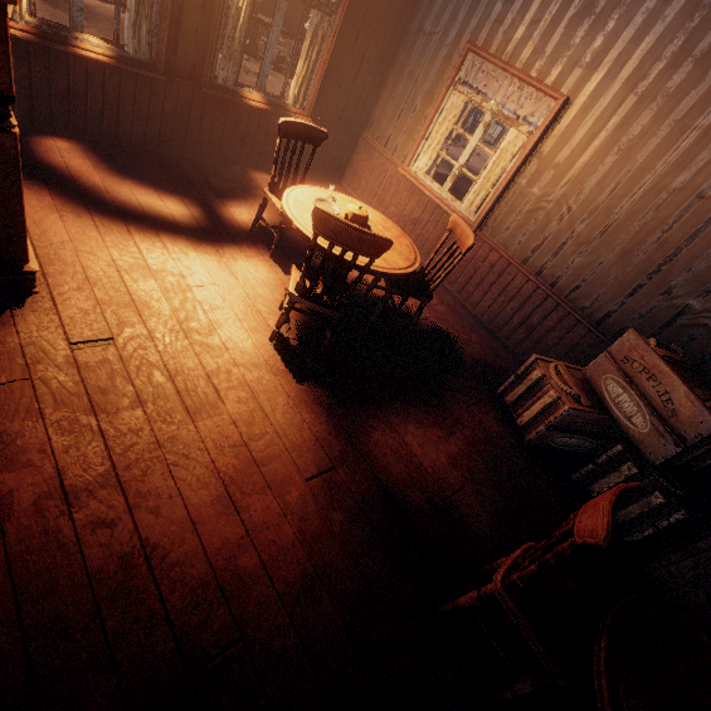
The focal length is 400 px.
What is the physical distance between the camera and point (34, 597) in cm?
162

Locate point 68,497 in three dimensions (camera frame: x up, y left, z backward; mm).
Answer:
(-705, 1421, -1928)

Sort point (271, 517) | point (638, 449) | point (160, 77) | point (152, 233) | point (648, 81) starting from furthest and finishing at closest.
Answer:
point (160, 77) > point (648, 81) > point (152, 233) > point (638, 449) > point (271, 517)

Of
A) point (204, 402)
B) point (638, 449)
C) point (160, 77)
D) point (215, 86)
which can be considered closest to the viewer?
point (204, 402)

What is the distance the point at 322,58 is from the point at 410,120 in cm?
144

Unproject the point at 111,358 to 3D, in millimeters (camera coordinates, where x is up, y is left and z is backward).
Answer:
(-18, 1607, -2588)

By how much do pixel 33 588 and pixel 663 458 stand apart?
4119 millimetres

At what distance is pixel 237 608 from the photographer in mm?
1923

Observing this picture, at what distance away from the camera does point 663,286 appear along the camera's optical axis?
4.13 meters

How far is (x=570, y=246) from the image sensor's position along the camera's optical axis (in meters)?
4.66

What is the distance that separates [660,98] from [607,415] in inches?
119

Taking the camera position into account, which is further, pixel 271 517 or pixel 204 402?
pixel 204 402

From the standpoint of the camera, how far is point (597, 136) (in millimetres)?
4338

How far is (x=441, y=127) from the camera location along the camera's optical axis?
5517mm

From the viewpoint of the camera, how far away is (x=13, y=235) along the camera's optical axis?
238 centimetres

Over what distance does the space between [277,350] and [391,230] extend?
1.76 m

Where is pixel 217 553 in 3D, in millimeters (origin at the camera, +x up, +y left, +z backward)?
(-1031, 723, -2054)

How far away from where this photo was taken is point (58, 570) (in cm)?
172

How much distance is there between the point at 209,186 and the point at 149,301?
7.83 ft

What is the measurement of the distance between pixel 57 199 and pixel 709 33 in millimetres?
5856

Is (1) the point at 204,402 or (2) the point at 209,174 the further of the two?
(2) the point at 209,174

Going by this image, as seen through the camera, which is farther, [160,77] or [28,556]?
[160,77]

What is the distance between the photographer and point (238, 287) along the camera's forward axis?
3708mm
